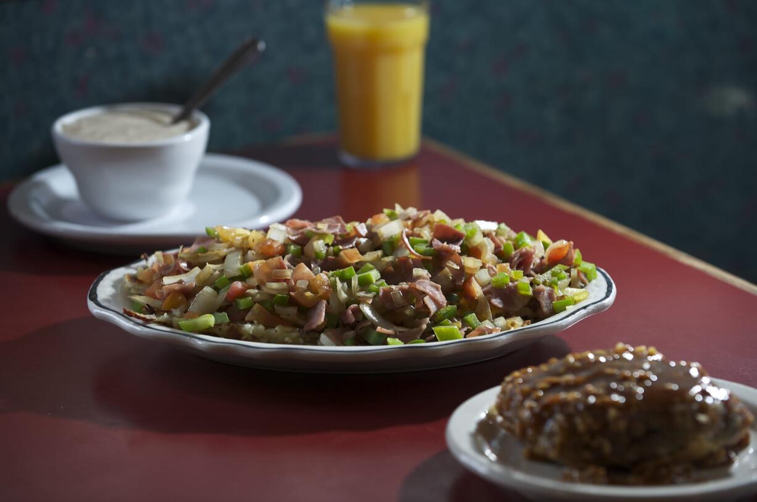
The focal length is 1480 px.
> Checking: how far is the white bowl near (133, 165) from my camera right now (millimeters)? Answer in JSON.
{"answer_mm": 968}
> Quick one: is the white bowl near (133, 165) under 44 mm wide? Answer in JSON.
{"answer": false}
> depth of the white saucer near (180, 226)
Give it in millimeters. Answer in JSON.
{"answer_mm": 991}
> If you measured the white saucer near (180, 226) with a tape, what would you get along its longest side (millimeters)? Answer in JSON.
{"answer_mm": 199}
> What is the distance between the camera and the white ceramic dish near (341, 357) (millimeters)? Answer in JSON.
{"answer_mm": 723}
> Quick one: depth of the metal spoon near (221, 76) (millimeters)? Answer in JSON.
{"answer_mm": 1052}
